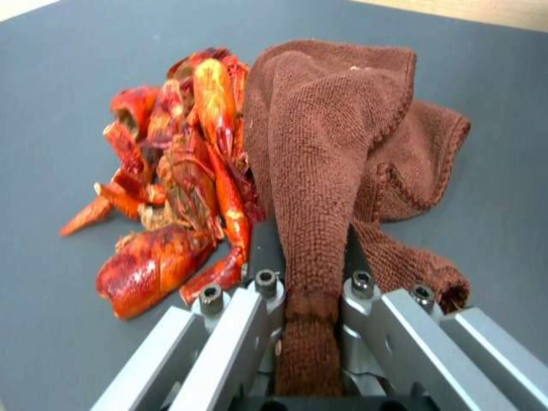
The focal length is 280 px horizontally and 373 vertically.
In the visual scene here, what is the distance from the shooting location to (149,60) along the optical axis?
0.939 feet

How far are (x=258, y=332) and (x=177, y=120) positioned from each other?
13.1 centimetres

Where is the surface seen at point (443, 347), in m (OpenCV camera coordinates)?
(0.038, 0.024, 0.063)

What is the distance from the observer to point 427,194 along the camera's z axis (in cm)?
15.1

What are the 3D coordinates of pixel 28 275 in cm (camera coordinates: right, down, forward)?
(-12.6, 2.5, 14.0)

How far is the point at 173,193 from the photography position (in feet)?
0.484

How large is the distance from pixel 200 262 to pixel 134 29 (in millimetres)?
312

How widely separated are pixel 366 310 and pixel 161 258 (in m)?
0.095

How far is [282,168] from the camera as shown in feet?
0.373

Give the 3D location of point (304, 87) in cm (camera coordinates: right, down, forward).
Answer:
(1.3, -4.2, 12.6)

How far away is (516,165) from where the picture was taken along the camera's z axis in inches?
6.64

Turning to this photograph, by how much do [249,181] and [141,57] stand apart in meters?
0.222

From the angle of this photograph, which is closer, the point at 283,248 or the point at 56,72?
the point at 283,248

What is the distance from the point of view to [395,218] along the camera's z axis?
0.493ft

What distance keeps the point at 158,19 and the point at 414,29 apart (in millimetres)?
315

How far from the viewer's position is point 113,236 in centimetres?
15.4

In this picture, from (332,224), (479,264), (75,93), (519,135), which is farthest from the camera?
(75,93)

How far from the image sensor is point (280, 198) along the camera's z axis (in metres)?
0.111

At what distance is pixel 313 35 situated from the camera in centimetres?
30.1

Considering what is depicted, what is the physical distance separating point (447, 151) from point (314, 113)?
0.288 feet

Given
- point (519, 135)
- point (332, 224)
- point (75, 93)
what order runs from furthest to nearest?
point (75, 93), point (519, 135), point (332, 224)

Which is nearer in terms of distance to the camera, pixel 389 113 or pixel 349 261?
pixel 349 261

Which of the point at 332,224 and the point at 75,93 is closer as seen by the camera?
the point at 332,224
